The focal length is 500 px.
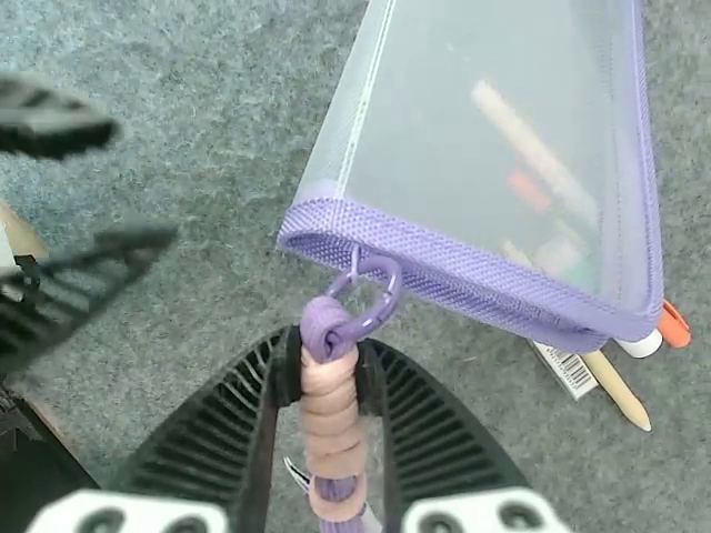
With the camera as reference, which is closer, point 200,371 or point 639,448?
point 200,371

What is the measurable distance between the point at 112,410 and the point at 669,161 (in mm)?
324

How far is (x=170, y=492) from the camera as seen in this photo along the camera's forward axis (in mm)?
76

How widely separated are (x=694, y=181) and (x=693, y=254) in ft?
0.134

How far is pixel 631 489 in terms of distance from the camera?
11.88 inches

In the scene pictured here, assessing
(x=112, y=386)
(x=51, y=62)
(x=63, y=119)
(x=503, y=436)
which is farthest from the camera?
(x=503, y=436)

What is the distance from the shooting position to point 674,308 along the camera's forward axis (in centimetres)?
28.6

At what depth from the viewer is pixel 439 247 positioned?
0.140 metres

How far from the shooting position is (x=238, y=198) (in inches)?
9.91

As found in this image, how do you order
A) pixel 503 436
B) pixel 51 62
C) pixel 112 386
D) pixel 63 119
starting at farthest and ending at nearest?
pixel 503 436, pixel 112 386, pixel 51 62, pixel 63 119

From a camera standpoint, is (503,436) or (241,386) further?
(503,436)

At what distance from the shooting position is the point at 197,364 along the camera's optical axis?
0.862 ft

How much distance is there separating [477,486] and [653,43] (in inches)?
10.63

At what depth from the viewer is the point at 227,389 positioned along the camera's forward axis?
0.103m

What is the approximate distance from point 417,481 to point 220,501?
0.031 metres

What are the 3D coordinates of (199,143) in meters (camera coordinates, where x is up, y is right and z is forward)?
(0.061, -0.082, 0.246)

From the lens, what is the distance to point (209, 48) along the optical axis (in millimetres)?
240

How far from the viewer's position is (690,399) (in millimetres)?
297

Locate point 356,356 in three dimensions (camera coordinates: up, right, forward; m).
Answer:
(-0.021, -0.003, 0.118)

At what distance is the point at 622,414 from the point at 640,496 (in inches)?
2.21

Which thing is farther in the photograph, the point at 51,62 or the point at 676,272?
the point at 676,272

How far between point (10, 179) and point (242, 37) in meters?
0.130

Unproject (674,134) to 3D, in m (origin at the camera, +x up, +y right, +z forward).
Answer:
(0.071, 0.166, 0.271)
